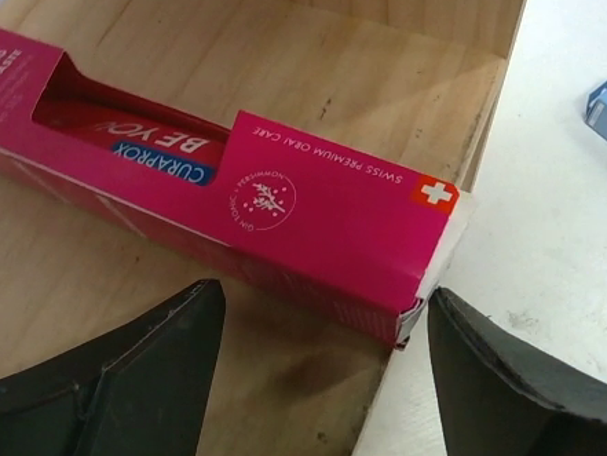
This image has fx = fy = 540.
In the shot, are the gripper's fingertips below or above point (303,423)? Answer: above
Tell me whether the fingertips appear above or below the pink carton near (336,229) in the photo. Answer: below
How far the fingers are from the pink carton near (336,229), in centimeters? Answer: roughly 3.2 cm
